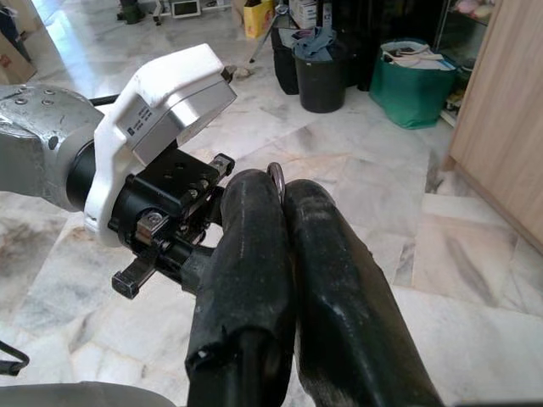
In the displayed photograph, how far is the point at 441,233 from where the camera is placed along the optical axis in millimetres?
1139

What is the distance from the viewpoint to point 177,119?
134mm

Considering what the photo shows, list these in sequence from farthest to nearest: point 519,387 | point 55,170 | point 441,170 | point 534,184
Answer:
point 441,170
point 534,184
point 519,387
point 55,170

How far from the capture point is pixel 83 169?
0.193 m

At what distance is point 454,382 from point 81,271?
1170mm

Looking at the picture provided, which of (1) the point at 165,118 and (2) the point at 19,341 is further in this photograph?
(2) the point at 19,341

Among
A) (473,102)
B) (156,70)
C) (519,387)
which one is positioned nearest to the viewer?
(156,70)

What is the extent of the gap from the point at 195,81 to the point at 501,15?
1143mm

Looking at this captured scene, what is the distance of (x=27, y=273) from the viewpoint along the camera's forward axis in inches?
46.95

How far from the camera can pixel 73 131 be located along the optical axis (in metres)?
0.196

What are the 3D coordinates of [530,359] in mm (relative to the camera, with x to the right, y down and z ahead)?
(655, 396, 862)

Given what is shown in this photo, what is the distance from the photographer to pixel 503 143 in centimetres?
102.7

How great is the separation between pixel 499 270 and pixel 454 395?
16.30 inches

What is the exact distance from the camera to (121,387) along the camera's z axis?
14.16 inches

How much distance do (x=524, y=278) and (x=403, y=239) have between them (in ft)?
1.145

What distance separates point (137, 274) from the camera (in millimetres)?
172

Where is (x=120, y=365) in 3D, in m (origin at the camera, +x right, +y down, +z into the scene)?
(-0.415, 0.452, 0.939)

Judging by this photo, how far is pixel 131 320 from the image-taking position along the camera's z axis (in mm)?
1026

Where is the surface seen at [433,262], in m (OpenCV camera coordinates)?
(0.511, 0.190, 1.067)

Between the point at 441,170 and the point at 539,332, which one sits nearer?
the point at 539,332

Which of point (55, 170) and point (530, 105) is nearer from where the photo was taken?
point (55, 170)

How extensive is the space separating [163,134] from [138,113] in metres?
0.012

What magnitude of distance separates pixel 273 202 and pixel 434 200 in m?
1.316
